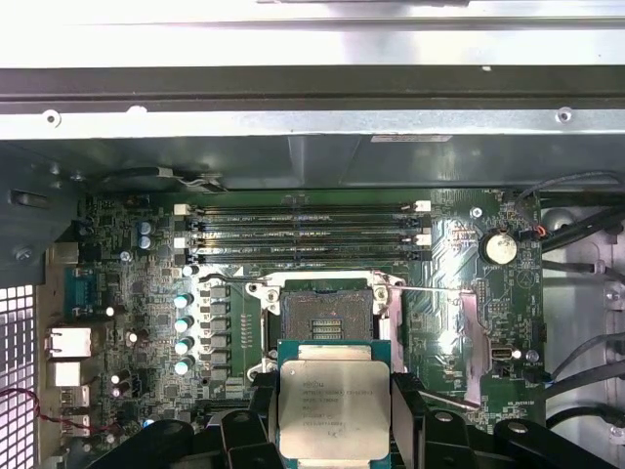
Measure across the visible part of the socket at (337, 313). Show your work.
Real size ≈ 5.8 cm
Endpoints: (281, 315), (371, 313)
Apparent size = √((371 - 281)² + (315 - 313)²) = 90 px
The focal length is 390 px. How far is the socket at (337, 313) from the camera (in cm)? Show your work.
Distance from the camera = focal length × real size / apparent size = 390 × 5.8 / 90 = 25.1 cm
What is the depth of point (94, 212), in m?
0.25
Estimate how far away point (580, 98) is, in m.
0.10
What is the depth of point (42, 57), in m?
0.27
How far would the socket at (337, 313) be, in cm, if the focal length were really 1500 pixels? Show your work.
Distance from the camera = focal length × real size / apparent size = 1500 × 5.8 / 90 = 96.7 cm
